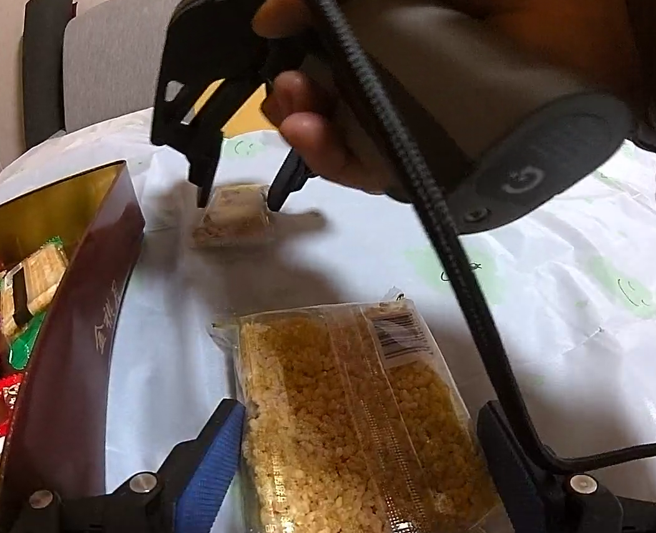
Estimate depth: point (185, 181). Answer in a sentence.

The camera sees point (185, 181) at a depth of 309 mm.

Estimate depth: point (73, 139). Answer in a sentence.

The camera sees point (73, 139) at a depth of 645 mm.

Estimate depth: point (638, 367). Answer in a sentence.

The camera sees point (638, 367) at a depth of 140 mm.

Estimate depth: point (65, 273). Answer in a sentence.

The camera sees point (65, 273) at a depth of 124 mm.

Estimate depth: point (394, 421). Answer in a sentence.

The camera sees point (394, 421) at a depth of 107 mm.

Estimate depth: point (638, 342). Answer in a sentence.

The camera sees point (638, 342) at a depth of 154 mm.

